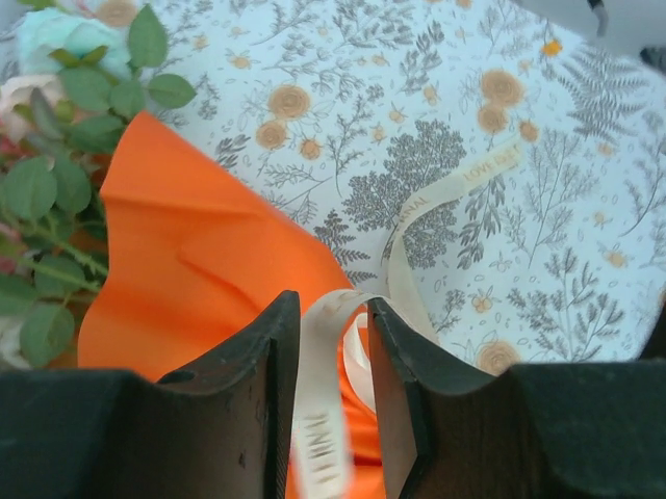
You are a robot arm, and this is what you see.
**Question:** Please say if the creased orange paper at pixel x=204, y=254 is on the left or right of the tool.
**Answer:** In this image, the creased orange paper at pixel x=204, y=254 sits on the gripper's left.

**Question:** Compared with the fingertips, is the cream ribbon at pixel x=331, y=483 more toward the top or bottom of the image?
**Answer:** The cream ribbon at pixel x=331, y=483 is nearer the bottom of the image than the fingertips.

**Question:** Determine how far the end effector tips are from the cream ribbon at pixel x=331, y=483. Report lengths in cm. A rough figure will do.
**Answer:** The distance from the fingertips to the cream ribbon at pixel x=331, y=483 is 9 cm.

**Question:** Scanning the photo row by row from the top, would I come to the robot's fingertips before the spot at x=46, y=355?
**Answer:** Yes.

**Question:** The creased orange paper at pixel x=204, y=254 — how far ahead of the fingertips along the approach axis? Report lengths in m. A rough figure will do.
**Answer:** Along where the gripper points, the separation between its tips and the creased orange paper at pixel x=204, y=254 is 0.09 m.

